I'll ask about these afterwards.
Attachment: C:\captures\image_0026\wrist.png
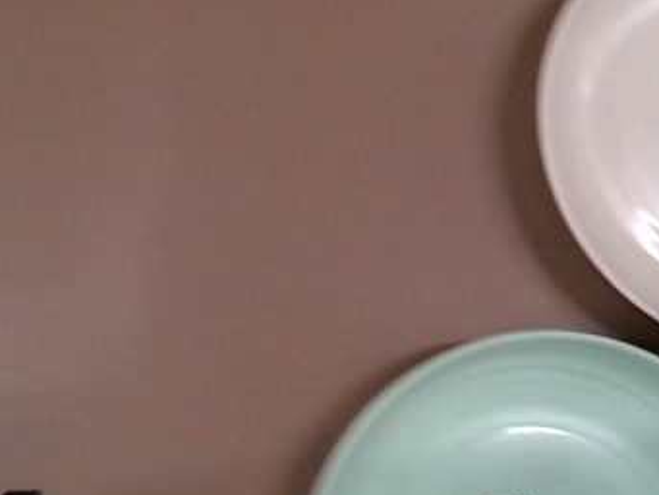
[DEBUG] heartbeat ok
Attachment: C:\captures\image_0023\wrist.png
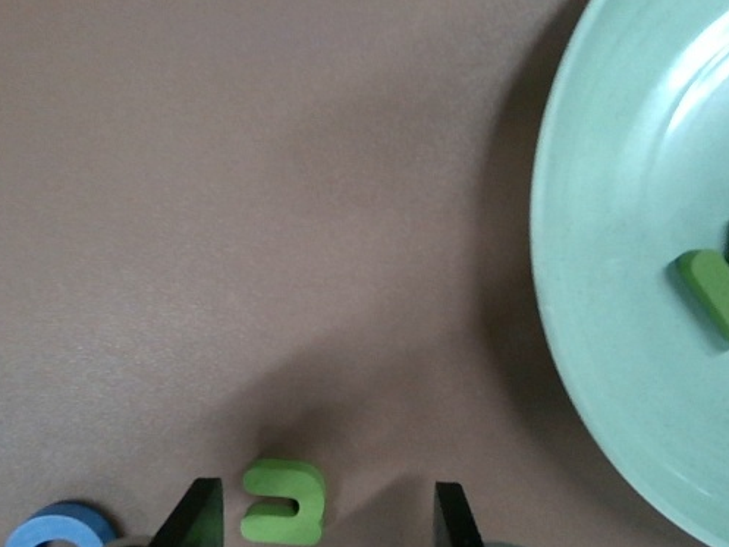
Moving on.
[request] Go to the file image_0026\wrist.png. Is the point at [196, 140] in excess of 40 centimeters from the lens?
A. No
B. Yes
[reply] A.
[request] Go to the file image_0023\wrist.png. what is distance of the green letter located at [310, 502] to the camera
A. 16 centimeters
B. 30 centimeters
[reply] A.
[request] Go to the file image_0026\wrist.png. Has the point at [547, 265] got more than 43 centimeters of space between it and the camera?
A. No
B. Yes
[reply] A.
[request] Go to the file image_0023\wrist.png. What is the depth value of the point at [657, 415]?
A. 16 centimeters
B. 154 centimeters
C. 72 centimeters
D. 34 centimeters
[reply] A.
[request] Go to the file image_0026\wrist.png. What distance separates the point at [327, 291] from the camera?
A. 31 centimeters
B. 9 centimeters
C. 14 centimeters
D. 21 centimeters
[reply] A.
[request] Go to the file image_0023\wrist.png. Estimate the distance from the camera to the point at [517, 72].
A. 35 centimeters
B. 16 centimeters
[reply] B.
